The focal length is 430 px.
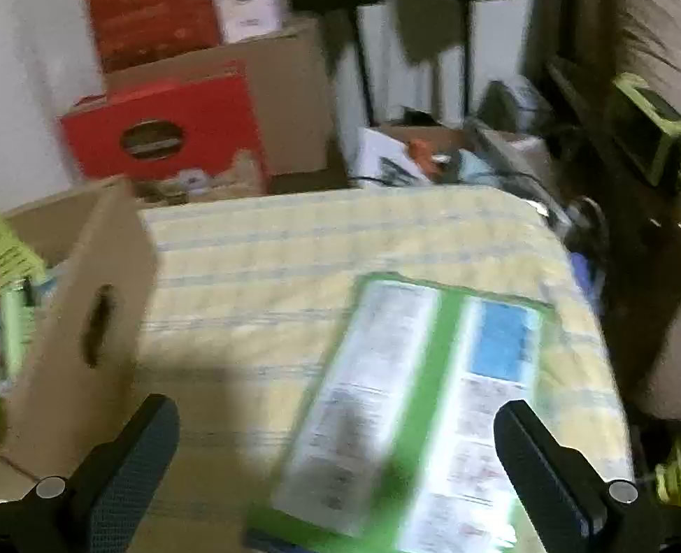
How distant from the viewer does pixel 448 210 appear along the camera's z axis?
1.224 feet

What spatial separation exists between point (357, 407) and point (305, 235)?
0.181 metres

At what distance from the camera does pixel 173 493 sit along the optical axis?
216 mm

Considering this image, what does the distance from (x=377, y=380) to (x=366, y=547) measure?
0.316ft

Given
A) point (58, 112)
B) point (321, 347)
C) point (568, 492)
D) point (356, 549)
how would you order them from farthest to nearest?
point (58, 112) > point (321, 347) > point (356, 549) > point (568, 492)

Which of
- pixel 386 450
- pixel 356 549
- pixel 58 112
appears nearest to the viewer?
pixel 356 549

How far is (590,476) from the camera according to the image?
69 mm

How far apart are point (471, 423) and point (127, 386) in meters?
0.229

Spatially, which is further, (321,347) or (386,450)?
(321,347)

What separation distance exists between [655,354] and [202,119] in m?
0.737

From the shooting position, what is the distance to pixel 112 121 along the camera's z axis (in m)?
0.593

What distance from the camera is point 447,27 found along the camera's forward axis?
2.969 ft

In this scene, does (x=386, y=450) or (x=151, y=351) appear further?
(x=151, y=351)

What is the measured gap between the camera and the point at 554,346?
0.258 metres

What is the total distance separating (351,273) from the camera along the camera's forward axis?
332 mm

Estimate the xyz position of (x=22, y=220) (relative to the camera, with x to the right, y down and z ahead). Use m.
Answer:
(-0.285, -0.051, 0.306)

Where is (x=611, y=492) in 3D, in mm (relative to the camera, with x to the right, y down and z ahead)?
(52, 41, 62)

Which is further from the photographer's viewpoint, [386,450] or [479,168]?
[479,168]

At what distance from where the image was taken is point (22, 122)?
0.448 meters

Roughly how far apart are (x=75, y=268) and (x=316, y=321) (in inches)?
6.58

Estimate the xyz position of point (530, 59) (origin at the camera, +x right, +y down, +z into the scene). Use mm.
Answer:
(483, -551, 918)

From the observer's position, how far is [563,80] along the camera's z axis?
0.704 m

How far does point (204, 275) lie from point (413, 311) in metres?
0.178
